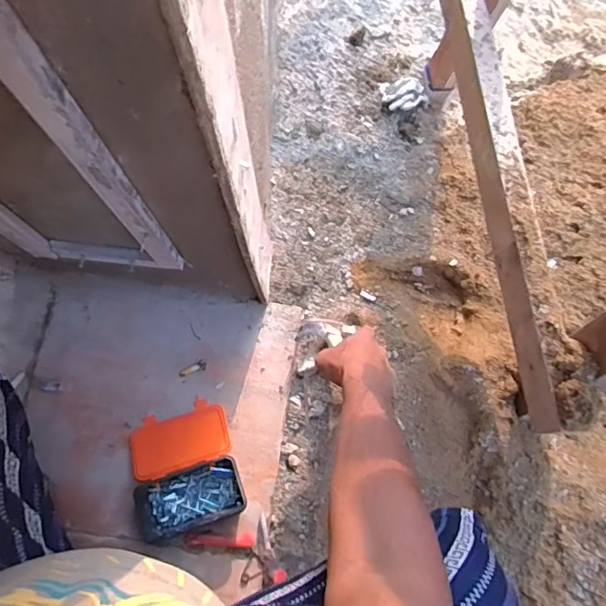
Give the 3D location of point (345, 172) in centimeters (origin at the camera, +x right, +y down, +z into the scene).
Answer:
(7.8, -24.2, 95.0)

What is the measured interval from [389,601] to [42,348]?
659 mm

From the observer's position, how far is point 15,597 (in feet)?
1.058

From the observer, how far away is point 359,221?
92.9 centimetres

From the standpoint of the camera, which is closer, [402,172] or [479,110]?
[479,110]

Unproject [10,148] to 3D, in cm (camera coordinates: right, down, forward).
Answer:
(-25.2, -13.3, 44.3)

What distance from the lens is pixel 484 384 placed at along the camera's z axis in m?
0.725

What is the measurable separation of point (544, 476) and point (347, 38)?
86.0cm

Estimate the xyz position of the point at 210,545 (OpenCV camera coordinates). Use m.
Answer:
(-0.133, 0.349, 0.741)

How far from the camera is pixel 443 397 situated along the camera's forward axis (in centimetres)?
75.9

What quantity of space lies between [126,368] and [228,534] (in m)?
0.292

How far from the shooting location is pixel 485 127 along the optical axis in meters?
0.687

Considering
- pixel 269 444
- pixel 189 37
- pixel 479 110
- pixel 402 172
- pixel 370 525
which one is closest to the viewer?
pixel 189 37

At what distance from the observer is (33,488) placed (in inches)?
19.85

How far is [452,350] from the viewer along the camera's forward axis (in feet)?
2.577

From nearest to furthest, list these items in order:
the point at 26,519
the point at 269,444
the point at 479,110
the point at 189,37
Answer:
the point at 189,37 < the point at 26,519 < the point at 479,110 < the point at 269,444

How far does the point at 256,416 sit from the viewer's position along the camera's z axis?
78.8cm

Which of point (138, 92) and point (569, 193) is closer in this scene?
point (138, 92)

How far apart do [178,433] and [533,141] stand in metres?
0.765

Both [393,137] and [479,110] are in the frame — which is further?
[393,137]

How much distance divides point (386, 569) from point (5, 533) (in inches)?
13.25

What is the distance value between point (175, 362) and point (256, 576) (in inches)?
13.07

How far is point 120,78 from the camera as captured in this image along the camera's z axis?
1.100ft
